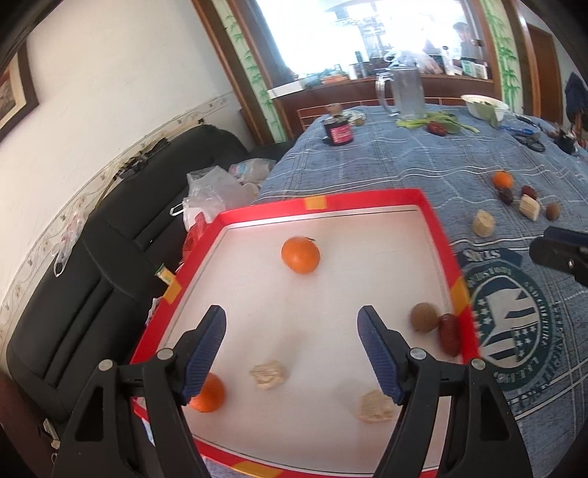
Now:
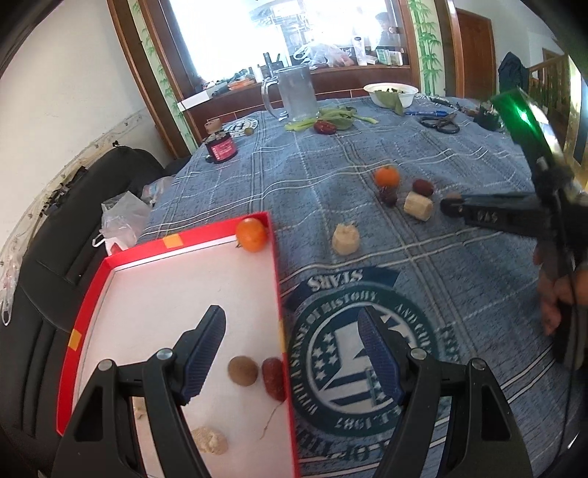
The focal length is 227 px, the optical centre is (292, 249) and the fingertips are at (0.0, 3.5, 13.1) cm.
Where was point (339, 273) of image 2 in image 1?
[481, 250]
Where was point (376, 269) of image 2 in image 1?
[508, 251]
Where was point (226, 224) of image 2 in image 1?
[381, 194]
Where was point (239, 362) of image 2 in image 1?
[424, 313]
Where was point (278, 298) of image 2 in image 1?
[448, 263]
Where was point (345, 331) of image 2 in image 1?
[494, 296]
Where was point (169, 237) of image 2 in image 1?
[311, 198]
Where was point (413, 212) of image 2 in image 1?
[526, 212]
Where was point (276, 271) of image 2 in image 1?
[442, 240]
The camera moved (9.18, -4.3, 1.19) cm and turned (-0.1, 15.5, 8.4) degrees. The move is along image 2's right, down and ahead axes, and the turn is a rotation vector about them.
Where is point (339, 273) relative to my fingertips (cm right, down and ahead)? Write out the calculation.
Match in image 1: (481, 250)
Lens distortion: too large to triangulate
Estimated depth ≈ 19.3 cm
Right of the camera = (x - centre x) * depth / focal length = (339 - 292) * 19.3 / 227 = 4.0 cm
Down from the camera = (y - centre y) * depth / focal length = (273 - 249) * 19.3 / 227 = 2.0 cm
Offset = (right, down, depth) - fingertips = (4.0, 2.0, 19.3) - (0.0, 3.5, 13.1) = (4.0, -1.5, 6.2) cm
Between the fingers? no
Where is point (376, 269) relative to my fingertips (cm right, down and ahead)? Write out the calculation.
Match in image 1: (508, 251)
Lens distortion: too large to triangulate
Estimated depth ≈ 18.6 cm
Right of the camera ≈ 7.3 cm
Down from the camera ≈ 1.8 cm
Offset = (right, down, depth) - fingertips = (7.3, 1.8, 18.6) - (0.0, 3.5, 13.1) = (7.3, -1.7, 5.5) cm
Between the fingers? no
